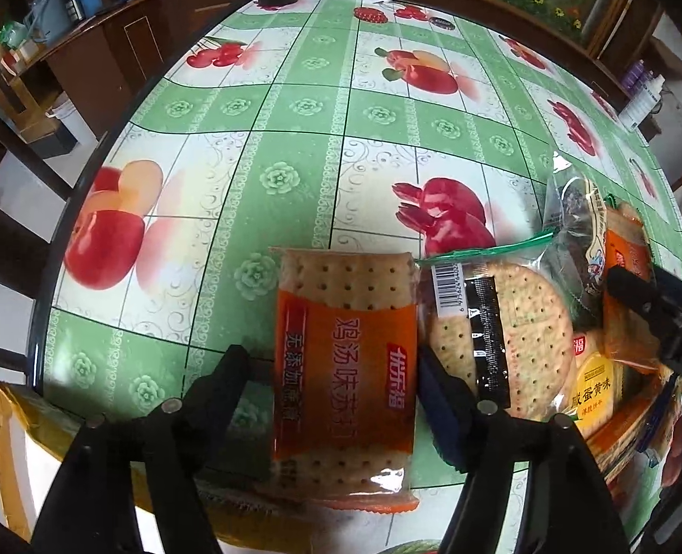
For this image, determine the depth of the orange cracker packet seen at 346,365. Answer in centimetres.
Answer: 10.1
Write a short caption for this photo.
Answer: Gripper reaching for snacks on a table
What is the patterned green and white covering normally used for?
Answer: Protecting and decorating a table
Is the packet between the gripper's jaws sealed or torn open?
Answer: Sealed
